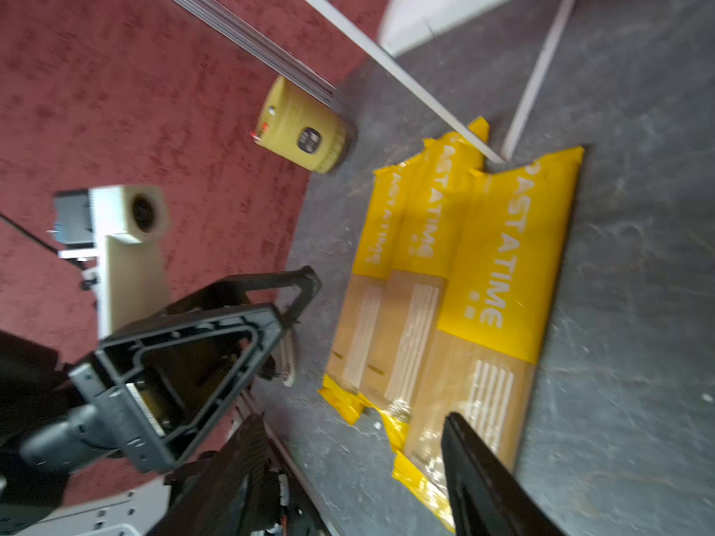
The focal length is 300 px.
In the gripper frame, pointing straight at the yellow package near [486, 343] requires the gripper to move down.
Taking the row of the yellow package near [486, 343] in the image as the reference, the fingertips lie below it.
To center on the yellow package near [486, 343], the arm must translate right.
